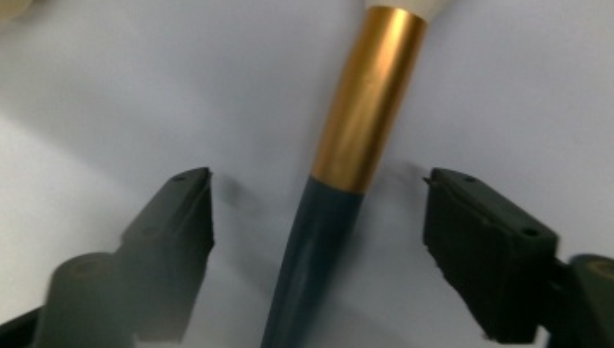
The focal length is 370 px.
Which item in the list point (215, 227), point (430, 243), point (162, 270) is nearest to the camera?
point (162, 270)

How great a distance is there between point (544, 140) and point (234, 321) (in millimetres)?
112

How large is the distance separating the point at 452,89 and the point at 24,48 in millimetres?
129

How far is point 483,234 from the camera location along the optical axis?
7.4 centimetres

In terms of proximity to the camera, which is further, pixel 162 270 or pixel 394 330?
pixel 394 330

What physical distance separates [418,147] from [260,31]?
2.29 inches

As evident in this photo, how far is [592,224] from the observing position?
11.8cm

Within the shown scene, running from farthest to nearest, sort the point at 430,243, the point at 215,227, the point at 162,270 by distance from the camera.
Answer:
the point at 215,227
the point at 430,243
the point at 162,270

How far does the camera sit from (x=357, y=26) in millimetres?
107

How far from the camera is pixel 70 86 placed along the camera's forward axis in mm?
108

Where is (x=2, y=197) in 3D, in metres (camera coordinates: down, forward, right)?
(0.008, 0.115, -0.099)

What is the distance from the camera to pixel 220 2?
0.345 ft

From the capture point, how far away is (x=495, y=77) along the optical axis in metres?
0.110

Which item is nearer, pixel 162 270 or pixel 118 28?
pixel 162 270

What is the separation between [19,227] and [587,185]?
180mm

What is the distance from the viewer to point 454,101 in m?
0.111

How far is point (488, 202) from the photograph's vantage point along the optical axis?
7.8 centimetres

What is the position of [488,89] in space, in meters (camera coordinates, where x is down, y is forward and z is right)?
(-0.025, 0.110, 0.053)

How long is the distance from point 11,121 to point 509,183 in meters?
0.155

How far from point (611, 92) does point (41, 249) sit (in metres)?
0.182

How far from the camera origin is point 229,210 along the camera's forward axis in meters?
0.116

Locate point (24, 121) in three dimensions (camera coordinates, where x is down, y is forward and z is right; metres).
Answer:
(-0.016, 0.110, -0.088)
